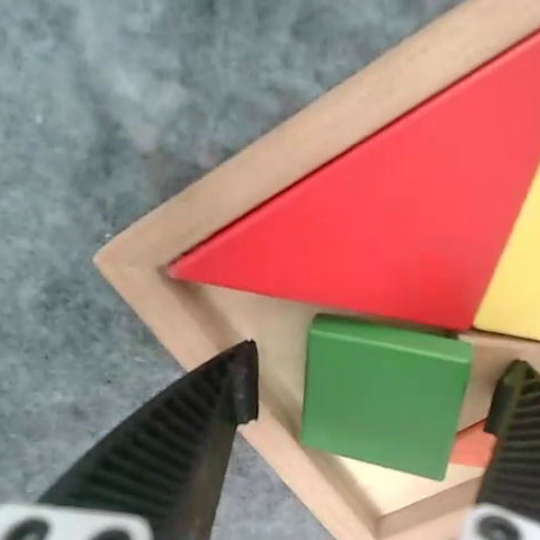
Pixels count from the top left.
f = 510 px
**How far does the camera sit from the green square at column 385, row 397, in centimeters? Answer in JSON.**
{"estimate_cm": 11.6}

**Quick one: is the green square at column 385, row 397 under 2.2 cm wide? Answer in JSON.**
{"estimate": false}

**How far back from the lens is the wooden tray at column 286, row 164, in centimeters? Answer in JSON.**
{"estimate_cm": 10.0}

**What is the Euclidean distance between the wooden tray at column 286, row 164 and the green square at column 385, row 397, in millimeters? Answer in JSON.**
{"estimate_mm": 57}

